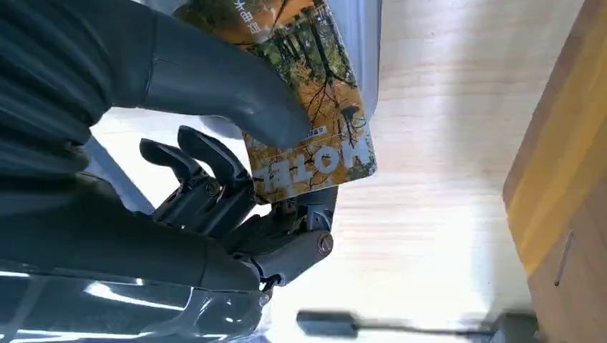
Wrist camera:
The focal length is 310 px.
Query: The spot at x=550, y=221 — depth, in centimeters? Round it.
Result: 14cm
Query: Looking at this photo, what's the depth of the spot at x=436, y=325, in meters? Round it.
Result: 0.33m
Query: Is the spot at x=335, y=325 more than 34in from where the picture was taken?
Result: No
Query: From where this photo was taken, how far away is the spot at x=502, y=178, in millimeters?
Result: 181mm
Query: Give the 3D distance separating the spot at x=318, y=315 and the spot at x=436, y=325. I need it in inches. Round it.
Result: 5in
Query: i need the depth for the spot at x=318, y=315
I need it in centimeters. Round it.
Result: 37cm
